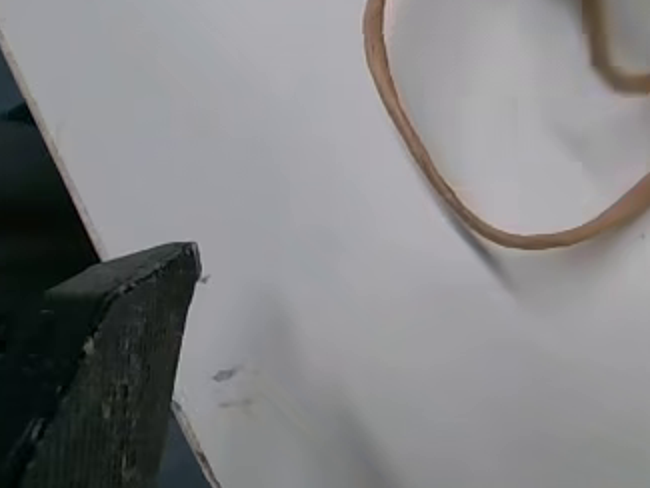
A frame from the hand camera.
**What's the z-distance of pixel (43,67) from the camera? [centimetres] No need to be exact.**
17 centimetres.

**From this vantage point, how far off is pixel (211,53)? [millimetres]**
166 millimetres.

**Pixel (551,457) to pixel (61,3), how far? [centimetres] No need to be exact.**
14 centimetres.

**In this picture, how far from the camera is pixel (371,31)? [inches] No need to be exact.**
6 inches.

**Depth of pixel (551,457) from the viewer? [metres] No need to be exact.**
0.13 metres.

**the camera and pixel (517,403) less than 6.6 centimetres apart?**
No.

